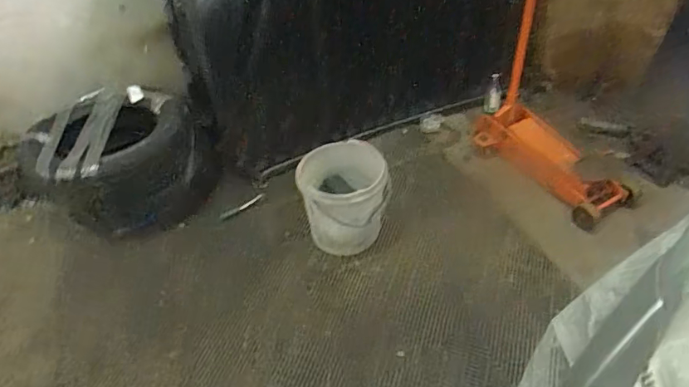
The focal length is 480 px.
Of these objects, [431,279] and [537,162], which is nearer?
[431,279]

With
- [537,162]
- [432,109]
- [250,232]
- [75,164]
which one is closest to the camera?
[75,164]

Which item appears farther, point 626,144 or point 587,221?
point 626,144

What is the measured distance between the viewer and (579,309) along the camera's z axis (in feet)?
3.164

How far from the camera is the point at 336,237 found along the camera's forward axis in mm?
1645

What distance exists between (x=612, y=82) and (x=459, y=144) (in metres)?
0.700

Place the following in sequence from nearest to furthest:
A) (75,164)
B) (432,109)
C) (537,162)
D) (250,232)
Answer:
(75,164) < (250,232) < (537,162) < (432,109)

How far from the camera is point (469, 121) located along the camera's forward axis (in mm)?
2092

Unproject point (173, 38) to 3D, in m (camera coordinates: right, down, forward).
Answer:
(-0.670, -0.605, 1.858)

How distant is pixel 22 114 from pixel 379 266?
5.095 ft

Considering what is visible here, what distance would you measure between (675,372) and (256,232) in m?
1.563

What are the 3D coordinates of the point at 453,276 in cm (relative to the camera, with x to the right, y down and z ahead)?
(38.5, 29.4, 167.7)

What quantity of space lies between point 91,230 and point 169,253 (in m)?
0.334

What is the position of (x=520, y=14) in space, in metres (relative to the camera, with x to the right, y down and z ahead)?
(0.706, -0.716, 1.901)

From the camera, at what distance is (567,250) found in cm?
214.6

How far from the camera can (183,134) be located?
1.964 metres

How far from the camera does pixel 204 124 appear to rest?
6.526 feet

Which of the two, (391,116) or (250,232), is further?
(391,116)

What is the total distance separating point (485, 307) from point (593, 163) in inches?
33.02

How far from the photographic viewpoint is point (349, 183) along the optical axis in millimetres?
1714

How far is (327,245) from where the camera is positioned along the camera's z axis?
1.687 metres

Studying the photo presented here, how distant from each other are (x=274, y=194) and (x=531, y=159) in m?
1.094

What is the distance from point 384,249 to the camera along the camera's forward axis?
1.746 metres
